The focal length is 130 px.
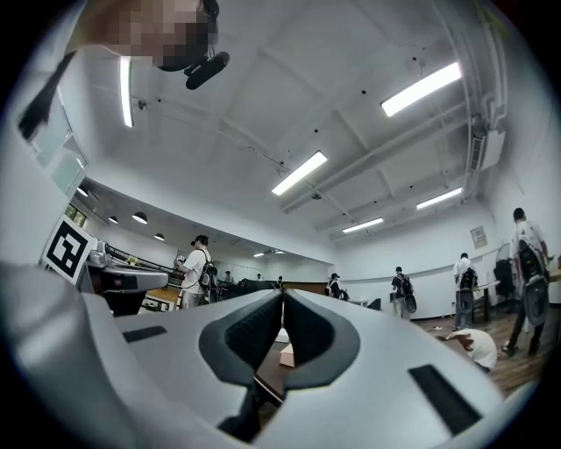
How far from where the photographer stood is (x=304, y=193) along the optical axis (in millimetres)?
3455

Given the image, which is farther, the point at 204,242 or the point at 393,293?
the point at 393,293

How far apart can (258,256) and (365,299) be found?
4.604 meters

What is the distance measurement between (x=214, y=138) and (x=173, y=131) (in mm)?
1054

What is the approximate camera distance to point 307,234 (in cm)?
457.6

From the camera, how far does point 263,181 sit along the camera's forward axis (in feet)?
11.055

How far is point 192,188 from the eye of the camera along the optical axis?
267.8 cm

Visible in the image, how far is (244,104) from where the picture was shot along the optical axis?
178.1 cm

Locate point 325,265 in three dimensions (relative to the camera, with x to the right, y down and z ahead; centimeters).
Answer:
(181.9, 173.9, 544.1)

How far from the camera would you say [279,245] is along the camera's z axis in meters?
3.723

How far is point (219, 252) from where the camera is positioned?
4.959m

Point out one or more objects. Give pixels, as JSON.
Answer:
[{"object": "folder", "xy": [287, 356]}]

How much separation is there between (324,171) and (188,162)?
3.376 m

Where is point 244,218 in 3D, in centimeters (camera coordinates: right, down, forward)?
(-98.6, -16.0, 330.7)

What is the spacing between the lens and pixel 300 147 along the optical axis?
8.011ft

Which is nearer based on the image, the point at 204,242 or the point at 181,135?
the point at 204,242

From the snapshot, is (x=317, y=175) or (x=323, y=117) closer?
(x=323, y=117)

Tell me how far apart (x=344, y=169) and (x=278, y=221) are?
90.64 inches
